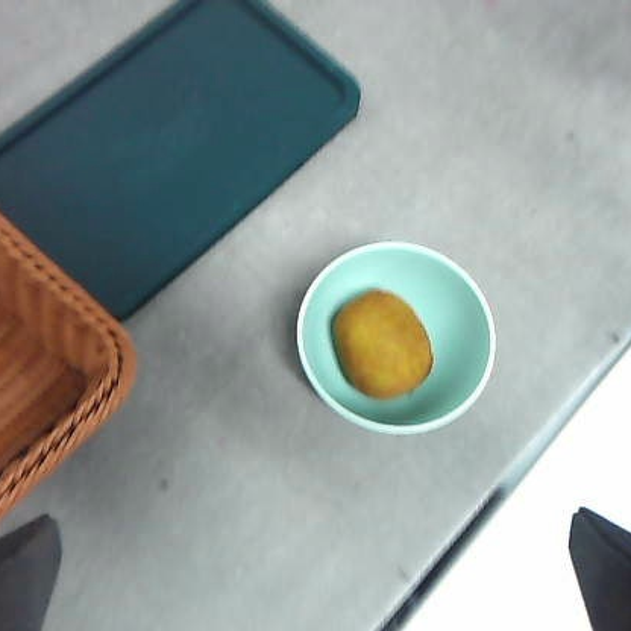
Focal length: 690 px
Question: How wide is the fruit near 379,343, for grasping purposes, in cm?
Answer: 5.7

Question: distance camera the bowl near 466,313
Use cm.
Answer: 43.5

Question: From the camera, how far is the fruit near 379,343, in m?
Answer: 0.422

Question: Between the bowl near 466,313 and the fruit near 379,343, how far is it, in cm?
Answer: 6.1

